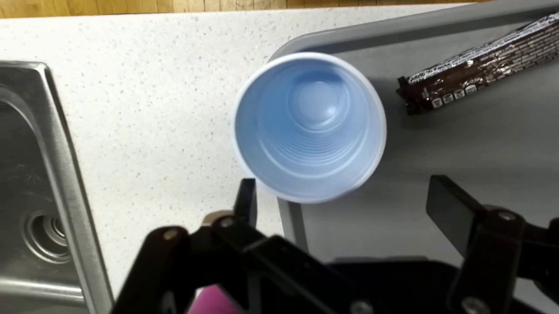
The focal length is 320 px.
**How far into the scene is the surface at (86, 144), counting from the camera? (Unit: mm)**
359

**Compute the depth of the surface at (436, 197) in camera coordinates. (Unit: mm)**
153

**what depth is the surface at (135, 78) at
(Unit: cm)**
32.3

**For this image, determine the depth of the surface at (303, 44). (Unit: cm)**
27.2

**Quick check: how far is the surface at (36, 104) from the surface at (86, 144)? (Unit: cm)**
6.6

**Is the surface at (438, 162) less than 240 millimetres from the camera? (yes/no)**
no

